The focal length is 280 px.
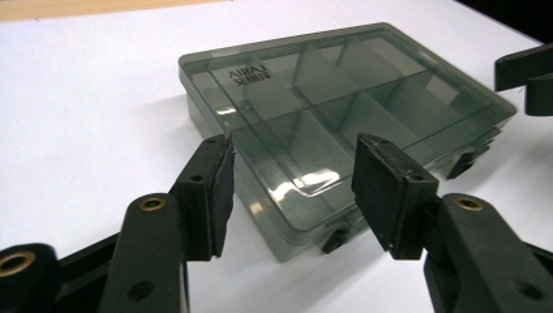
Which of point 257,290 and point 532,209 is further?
point 532,209

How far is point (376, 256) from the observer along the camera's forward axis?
162 mm

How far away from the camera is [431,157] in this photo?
15.5cm

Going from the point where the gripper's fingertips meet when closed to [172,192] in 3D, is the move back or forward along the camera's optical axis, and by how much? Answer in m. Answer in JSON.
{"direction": "back", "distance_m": 0.033}

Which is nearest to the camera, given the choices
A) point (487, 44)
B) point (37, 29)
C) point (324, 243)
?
point (324, 243)

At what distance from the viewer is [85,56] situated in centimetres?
23.3

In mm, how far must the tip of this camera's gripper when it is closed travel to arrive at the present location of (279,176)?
22

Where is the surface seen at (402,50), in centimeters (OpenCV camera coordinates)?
(10.7, -9.1, 24.1)

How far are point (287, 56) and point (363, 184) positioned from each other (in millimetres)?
136

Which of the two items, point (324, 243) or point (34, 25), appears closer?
point (324, 243)

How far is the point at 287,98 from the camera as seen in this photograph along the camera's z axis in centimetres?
17.0

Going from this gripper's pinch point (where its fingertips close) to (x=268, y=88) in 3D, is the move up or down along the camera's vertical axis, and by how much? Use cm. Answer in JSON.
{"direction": "up", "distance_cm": 4.4}

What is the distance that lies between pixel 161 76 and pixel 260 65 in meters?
0.10

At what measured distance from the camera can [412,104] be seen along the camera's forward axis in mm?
191

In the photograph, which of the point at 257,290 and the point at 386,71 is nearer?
the point at 257,290

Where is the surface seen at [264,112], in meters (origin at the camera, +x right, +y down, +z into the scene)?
(-0.007, -0.025, 0.158)

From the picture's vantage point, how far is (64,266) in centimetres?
6.3

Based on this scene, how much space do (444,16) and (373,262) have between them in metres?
0.44

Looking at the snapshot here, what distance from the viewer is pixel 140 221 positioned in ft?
0.22

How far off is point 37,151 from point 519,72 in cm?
32.2

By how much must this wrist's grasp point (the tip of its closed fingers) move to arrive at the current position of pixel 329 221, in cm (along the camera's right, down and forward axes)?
(1.3, 2.6, 1.0)

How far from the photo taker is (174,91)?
0.22m

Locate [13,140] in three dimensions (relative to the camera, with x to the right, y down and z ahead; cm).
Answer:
(-16.0, -1.0, 17.1)

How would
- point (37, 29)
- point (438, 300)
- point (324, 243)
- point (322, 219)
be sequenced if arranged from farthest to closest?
1. point (37, 29)
2. point (324, 243)
3. point (322, 219)
4. point (438, 300)

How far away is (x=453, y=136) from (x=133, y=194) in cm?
19.2

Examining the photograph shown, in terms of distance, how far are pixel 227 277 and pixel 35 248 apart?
0.10 meters

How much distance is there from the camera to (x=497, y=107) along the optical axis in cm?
19.9
